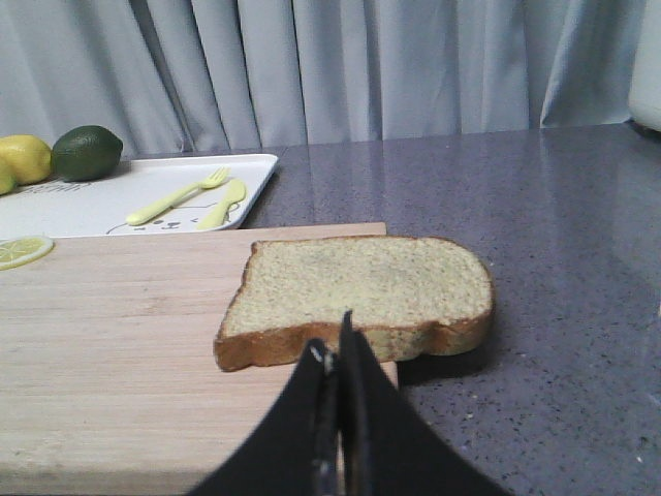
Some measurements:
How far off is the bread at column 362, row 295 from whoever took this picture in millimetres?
264
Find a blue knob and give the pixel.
no blue knob in this image
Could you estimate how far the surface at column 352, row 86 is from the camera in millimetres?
739
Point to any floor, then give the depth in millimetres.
no floor visible
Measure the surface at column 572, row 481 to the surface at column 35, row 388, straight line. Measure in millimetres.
239
